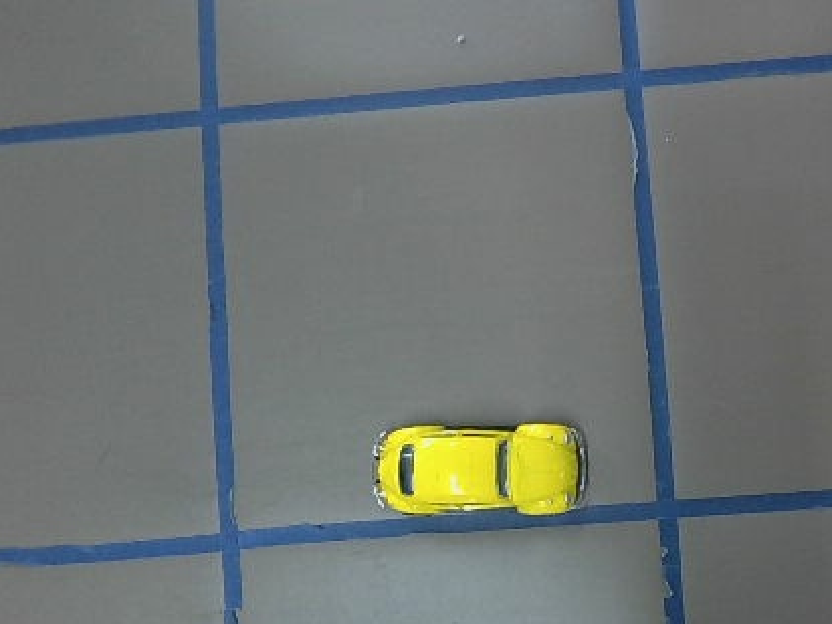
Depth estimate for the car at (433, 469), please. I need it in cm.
The camera is 47.6 centimetres from the car at (433, 469).
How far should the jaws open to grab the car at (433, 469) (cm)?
Around 4.0 centimetres across.
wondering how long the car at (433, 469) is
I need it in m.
I'd guess 0.110 metres.
